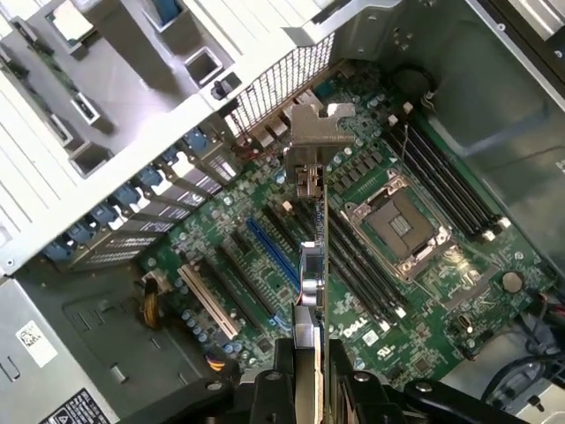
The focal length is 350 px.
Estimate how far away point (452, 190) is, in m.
0.350
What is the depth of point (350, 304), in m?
0.345
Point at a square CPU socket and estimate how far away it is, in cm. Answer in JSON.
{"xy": [401, 225], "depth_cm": 35.0}
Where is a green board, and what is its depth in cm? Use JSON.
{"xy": [425, 346], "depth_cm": 33.9}
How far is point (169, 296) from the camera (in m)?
0.354
